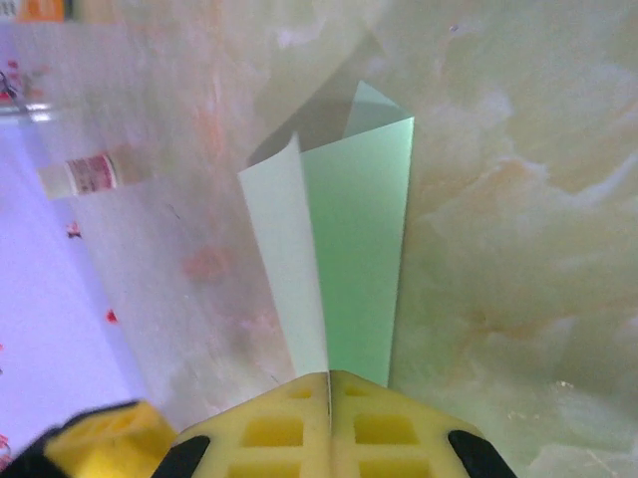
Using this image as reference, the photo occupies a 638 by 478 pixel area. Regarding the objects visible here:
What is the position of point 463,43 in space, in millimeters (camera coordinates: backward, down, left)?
(-75, -38, -27)

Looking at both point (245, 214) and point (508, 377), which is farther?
point (245, 214)

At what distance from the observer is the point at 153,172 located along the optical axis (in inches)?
9.68

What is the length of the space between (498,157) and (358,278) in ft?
0.18

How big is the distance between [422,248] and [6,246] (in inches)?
31.23

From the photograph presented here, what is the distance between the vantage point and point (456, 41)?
76 millimetres

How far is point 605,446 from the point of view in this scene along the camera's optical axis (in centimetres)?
7.9

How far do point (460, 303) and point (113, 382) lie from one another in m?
0.76

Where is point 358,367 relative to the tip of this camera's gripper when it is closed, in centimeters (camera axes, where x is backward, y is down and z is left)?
(-3.9, 0.7, -1.1)

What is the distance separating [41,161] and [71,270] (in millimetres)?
210

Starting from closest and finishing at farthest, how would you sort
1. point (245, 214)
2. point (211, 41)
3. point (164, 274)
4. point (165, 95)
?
point (211, 41) < point (245, 214) < point (165, 95) < point (164, 274)

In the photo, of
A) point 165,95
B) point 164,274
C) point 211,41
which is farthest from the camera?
point 164,274

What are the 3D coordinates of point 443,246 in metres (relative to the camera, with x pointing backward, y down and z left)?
(-0.094, 0.002, -0.029)

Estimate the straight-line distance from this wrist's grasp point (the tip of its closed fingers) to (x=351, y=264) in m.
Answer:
0.04

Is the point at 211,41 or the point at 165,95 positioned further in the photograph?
the point at 165,95

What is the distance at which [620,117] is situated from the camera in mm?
60

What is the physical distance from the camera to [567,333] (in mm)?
78

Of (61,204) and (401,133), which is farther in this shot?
(61,204)

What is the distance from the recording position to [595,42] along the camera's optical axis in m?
0.06

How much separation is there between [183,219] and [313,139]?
13.7cm

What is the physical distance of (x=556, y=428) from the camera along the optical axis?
0.09 metres

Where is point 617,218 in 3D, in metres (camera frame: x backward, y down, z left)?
(-0.065, -0.004, -0.050)

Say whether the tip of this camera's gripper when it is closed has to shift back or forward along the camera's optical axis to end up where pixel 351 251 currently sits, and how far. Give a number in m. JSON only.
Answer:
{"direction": "forward", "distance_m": 0.023}

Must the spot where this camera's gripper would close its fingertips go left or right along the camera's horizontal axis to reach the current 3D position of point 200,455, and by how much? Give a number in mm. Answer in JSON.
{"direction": "left", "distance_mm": 20}

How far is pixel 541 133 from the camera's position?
6.9 cm

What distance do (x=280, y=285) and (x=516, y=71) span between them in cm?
11.4

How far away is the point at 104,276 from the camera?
0.58m
